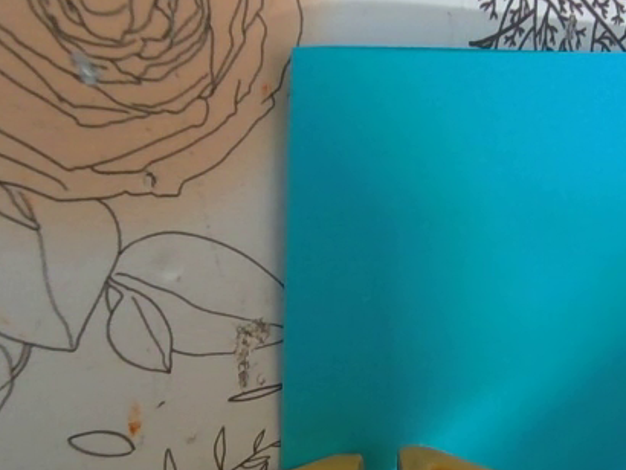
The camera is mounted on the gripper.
Hey, which is nearer the camera, the spot at (83, 391) or the spot at (486, 353)?
spot at (83, 391)
Under 20 cm from the camera, the spot at (446, 124)? True or false?
True.
Q: distance between the spot at (217, 106) and the spot at (486, 353) (centimeters)? No need to be exact. Just the number.
6
Need depth of the spot at (274, 371) from the camera. In centimeters, please. No need to be exact. Just the number.
8
What's the depth to the spot at (135, 418) (centimeters)? No need to be exact. Just the number.
7
From the camera, how far is the spot at (217, 106) (centimeters)? No need to be exact. Just the number.
6
From this vantage point, how far off is the spot at (561, 26) (centimeters)? No need to be exact. Just the number.
8
